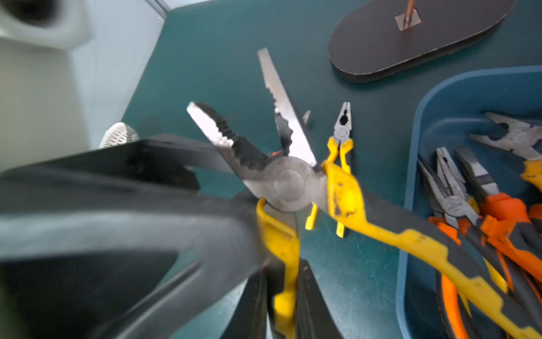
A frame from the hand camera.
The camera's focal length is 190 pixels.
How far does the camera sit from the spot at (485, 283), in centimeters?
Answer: 8.1
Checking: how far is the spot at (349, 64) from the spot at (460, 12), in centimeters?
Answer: 14.3
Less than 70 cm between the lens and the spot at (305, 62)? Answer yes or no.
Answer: yes
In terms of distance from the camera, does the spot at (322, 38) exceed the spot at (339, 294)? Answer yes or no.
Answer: yes
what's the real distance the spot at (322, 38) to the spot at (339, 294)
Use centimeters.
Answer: 38.4
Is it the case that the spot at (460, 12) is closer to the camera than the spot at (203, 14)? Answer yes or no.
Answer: yes
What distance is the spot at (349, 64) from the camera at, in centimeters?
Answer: 29.0
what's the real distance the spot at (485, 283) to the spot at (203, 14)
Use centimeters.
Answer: 72.0
